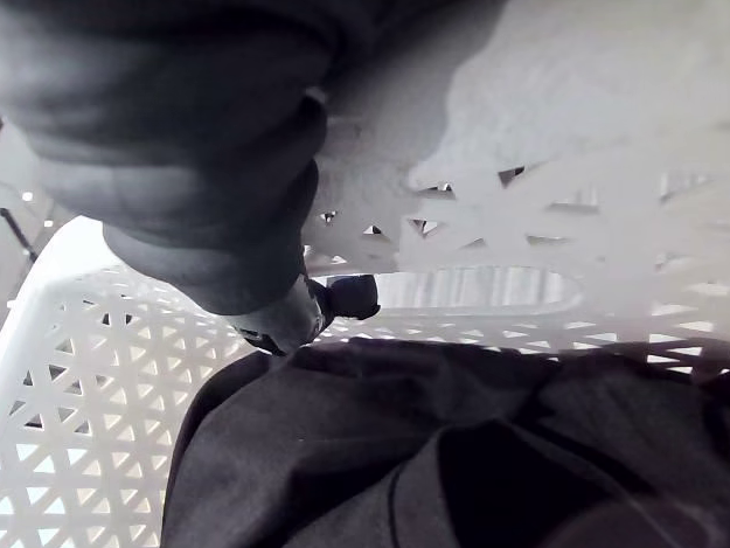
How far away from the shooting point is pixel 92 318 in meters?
0.148

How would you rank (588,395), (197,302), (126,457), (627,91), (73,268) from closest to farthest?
(627,91), (197,302), (588,395), (73,268), (126,457)

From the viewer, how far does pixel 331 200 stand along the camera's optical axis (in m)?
0.074

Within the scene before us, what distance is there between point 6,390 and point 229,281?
0.441ft

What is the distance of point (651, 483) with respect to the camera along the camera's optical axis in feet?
0.275

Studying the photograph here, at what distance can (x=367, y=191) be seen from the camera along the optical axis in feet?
0.227

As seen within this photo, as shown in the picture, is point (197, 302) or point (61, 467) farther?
point (61, 467)

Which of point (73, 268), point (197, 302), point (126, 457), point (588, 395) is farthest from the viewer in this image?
point (126, 457)

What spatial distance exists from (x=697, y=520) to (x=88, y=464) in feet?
0.668

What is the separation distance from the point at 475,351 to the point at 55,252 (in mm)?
158

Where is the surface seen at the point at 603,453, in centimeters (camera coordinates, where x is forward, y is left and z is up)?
(9.1, -6.1, -4.6)

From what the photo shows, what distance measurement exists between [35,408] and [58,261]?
0.197 feet

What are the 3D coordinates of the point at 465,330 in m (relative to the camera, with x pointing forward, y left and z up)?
(0.126, -0.036, -0.020)

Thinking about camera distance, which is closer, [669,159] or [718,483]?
[669,159]

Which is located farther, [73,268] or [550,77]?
[73,268]

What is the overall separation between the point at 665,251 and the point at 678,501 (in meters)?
0.059

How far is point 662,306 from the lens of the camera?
8.1cm

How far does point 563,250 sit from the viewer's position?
0.238 ft

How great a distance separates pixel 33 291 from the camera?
13.1cm

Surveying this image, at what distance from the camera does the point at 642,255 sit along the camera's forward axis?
69 millimetres

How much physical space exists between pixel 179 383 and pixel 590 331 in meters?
0.179

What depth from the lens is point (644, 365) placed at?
0.335ft

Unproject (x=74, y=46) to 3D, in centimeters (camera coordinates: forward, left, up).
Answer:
(3.4, 2.8, 2.2)
